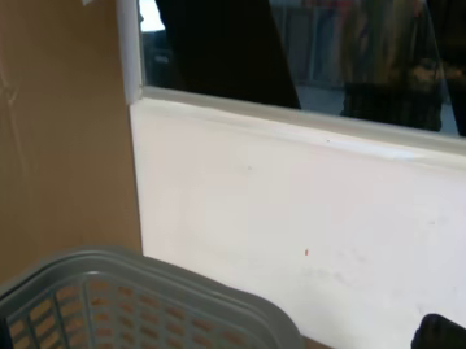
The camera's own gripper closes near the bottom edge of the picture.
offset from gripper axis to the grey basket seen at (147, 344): 7.5 centimetres left and 32.0 centimetres down.
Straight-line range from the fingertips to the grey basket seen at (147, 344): 44.7 centimetres.
